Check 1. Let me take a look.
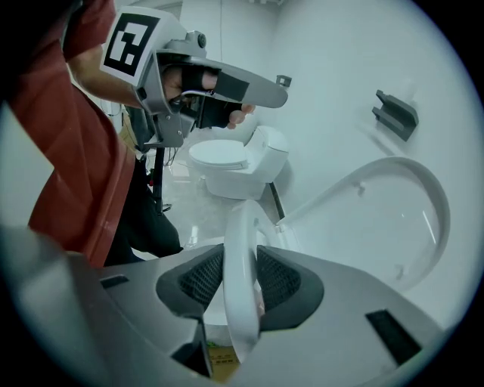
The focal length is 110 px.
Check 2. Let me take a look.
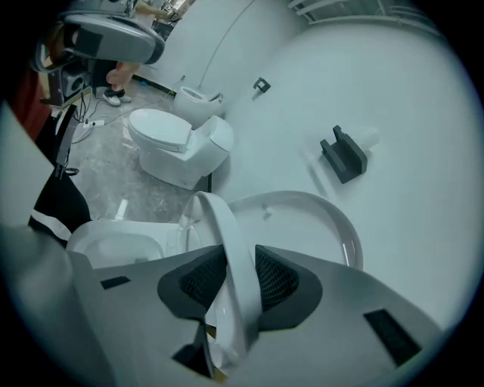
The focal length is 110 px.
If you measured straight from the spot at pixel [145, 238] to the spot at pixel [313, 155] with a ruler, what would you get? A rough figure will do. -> about 75 cm
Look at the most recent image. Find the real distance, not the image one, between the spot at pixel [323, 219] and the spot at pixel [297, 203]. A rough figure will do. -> about 7 cm
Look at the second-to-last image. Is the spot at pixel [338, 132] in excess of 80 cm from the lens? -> nope
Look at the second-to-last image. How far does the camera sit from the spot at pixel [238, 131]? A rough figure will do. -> about 140 cm
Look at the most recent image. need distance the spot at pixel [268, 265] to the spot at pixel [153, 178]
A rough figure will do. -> about 109 cm
